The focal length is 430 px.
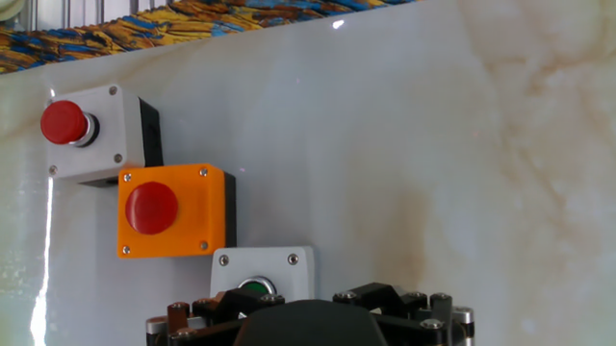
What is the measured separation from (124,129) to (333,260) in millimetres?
210

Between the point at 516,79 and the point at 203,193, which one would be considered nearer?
the point at 203,193

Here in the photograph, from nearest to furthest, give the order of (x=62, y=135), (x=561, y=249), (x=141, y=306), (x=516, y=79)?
(x=62, y=135) → (x=561, y=249) → (x=516, y=79) → (x=141, y=306)

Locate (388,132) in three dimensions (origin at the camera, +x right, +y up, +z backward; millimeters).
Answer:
(70, 43, -396)

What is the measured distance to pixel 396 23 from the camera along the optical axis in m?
0.41

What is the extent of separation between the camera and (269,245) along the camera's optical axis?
1.308ft

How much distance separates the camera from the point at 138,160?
37.4cm

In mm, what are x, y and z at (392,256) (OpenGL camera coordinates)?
(70, -67, -380)

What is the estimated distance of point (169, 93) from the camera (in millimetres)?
436

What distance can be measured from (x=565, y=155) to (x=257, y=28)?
11.94 inches

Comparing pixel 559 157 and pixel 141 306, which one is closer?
pixel 559 157

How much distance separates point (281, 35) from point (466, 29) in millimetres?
172

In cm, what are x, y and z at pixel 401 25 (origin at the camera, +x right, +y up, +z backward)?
(8.4, 14.4, -40.7)

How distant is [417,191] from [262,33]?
0.21 metres

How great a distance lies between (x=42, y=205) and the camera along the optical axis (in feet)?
1.44

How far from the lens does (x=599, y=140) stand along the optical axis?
366 millimetres

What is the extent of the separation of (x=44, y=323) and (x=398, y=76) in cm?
41.3

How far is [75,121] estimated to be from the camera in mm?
337

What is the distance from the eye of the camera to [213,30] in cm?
43.7

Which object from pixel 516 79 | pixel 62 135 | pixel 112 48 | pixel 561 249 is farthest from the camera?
pixel 112 48

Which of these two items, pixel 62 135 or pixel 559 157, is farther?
pixel 559 157

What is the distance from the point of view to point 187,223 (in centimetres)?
34.3

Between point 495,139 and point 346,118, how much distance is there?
0.13m
